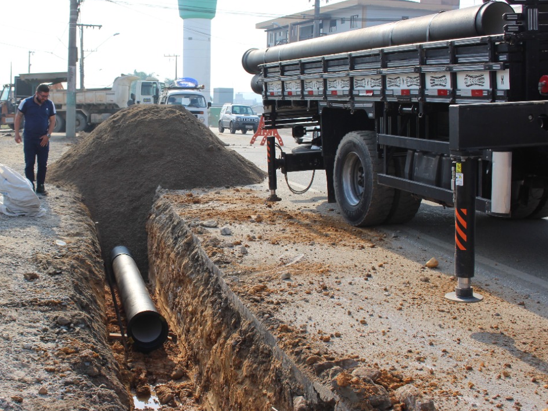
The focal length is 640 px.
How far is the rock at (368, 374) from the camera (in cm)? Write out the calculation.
Endpoints: (352, 371), (380, 376)
True span: about 15.3 cm
Span in pixels = sqrt((380 - 352)^2 + (376 - 371)^2) = 28 px
Depth = focal length * true span / span in pixels = 640 * 15.3 / 28 = 349.7 cm
